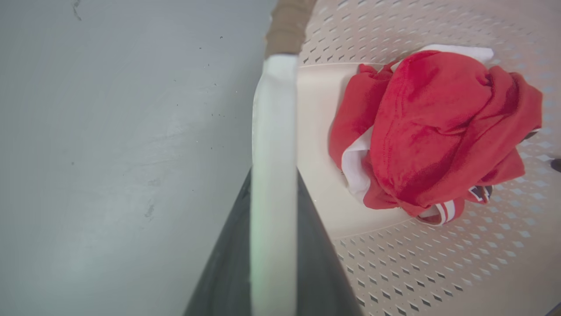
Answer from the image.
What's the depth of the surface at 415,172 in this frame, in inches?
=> 7.7
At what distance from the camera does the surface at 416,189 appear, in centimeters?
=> 19.9
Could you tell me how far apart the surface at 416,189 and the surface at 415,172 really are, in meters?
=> 0.018
